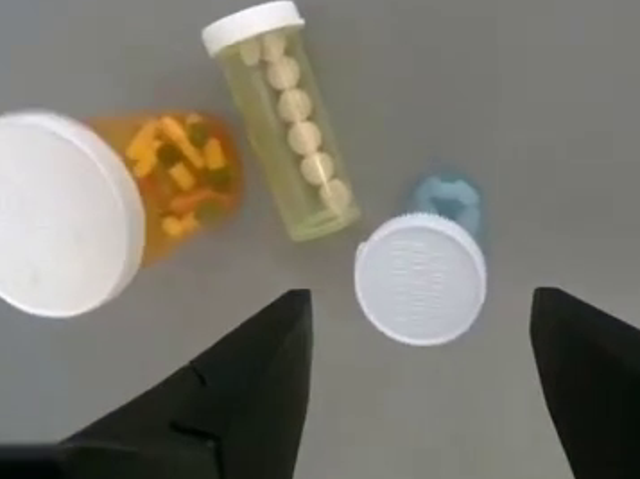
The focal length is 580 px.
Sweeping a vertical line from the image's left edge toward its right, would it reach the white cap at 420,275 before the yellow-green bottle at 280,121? No
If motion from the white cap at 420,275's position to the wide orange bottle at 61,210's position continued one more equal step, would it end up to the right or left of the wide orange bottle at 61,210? Left
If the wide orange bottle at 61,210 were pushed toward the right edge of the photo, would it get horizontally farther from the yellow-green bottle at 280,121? No
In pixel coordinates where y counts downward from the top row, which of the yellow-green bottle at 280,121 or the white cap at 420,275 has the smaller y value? The yellow-green bottle
